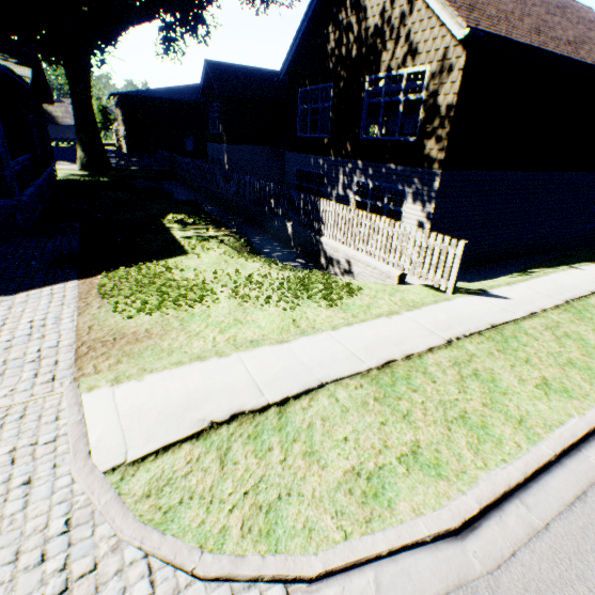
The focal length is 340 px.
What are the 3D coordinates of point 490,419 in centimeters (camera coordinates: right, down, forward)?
(240, 151, 430)

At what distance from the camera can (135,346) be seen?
548cm

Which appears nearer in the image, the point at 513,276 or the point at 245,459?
the point at 245,459

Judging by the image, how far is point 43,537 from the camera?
285cm

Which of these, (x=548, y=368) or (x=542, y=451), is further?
(x=548, y=368)

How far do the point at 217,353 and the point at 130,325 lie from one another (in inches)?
76.4

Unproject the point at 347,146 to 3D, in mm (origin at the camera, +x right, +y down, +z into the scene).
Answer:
(2044, -6157, 13847)

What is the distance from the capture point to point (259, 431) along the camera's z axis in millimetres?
3931

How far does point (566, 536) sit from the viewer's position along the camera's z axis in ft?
10.4

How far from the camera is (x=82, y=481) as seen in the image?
3.27 metres

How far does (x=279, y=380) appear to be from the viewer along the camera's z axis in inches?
187

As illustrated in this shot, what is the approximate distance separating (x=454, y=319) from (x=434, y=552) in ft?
14.9

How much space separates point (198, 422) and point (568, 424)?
14.9 ft

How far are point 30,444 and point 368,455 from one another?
11.9ft

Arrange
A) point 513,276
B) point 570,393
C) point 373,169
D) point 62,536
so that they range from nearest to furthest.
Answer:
1. point 62,536
2. point 570,393
3. point 513,276
4. point 373,169

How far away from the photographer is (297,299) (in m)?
7.34

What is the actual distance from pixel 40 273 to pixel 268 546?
8098mm

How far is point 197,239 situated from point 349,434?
8.75m

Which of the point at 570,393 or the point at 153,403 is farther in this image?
the point at 570,393

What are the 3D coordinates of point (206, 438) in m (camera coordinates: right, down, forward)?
(-1.00, 1.55, 3.80)

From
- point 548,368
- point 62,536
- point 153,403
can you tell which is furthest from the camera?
point 548,368

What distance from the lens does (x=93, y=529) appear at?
2.93m

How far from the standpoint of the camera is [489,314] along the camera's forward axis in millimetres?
6998
